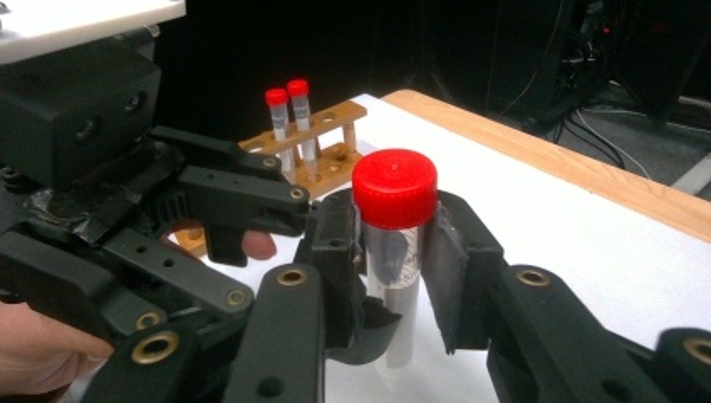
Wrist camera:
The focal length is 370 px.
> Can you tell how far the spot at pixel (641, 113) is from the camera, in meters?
1.687 m.
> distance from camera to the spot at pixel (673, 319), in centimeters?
27.7 cm.
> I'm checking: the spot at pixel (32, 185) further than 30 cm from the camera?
No.
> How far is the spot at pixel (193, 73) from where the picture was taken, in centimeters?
107.4 cm.
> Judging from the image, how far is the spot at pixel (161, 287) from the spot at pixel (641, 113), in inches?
84.7 in.
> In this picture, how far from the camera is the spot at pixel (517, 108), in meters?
1.555 m.
